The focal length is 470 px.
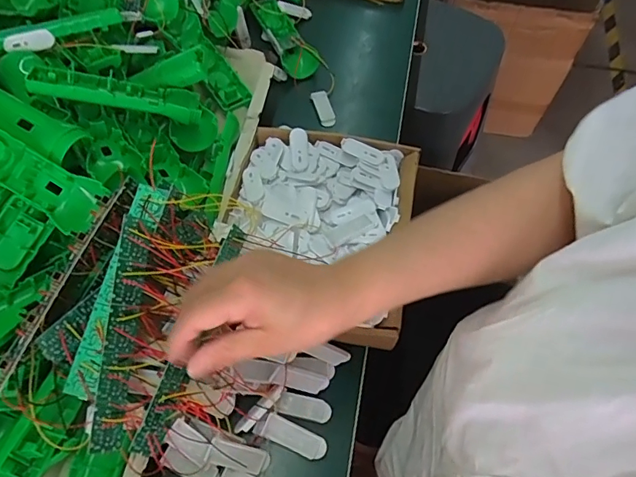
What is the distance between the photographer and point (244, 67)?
0.576 meters

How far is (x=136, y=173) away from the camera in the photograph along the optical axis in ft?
1.377

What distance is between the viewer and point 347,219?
47.4cm

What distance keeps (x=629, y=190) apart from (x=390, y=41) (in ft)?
1.494

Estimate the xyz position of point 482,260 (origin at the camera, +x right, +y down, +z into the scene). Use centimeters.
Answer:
(11.4, 1.6, 32.5)

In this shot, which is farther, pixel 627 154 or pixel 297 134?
pixel 297 134

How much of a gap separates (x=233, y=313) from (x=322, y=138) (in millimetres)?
279

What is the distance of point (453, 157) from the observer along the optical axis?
3.503 feet

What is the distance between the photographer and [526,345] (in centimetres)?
25.6

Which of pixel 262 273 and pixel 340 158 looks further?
pixel 340 158

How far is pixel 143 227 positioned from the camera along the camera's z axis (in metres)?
0.365

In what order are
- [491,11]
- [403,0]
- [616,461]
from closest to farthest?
[616,461] → [403,0] → [491,11]

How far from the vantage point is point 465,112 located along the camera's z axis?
3.081 ft

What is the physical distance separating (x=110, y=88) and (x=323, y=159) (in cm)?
22.1

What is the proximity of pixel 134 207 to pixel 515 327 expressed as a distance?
296 mm

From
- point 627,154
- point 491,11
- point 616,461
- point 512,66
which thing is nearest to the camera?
point 616,461

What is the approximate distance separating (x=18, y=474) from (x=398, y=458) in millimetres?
312

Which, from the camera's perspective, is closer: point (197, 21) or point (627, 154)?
point (627, 154)

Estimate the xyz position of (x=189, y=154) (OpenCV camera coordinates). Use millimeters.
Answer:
(-136, -89, 498)

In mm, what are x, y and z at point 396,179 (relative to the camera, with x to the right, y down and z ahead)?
(81, -62, 487)

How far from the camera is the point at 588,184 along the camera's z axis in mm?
284

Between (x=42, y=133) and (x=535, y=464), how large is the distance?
16.97 inches

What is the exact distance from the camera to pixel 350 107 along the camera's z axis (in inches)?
23.48
